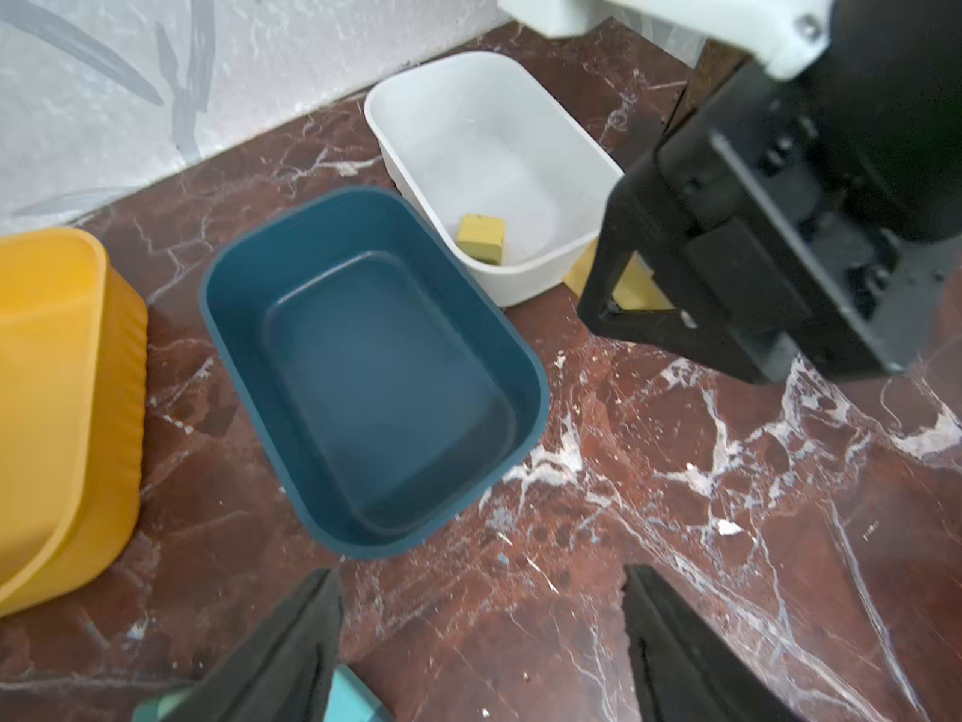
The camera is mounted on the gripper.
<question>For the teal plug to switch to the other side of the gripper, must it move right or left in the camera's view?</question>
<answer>right</answer>
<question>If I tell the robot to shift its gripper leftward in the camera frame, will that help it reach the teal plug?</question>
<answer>yes</answer>
